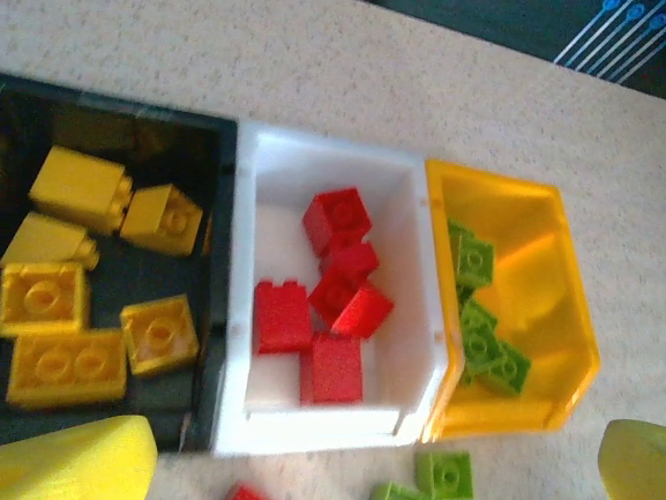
The end effector reaches the white container at (x=285, y=166) with its fingertips after moving 2in left, 0in up and 9in forward.
The lateral offset of the red plastic brick at (x=337, y=222) from the gripper fingertips is 1in left.
Taken left-right from the claw, the red lego at (x=281, y=306) is located 2in left.
